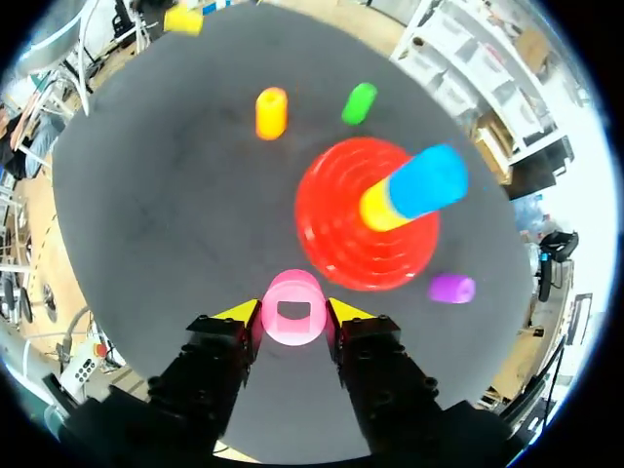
Q: Let me know the depth of the blue cylinder at (429, 181).
[A] 213 mm [B] 423 mm [C] 840 mm [D] 107 mm
A: [D] 107 mm
Q: What's the z-distance of the purple cylinder at (450, 287) from the camera?
[A] 59 mm [B] 87 mm [C] 188 mm [D] 128 mm
A: [C] 188 mm
Q: Is the gap between the camera and the pink cylinder at (293, 308) smaller than 440 mm?
[A] Yes [B] No
A: [A] Yes
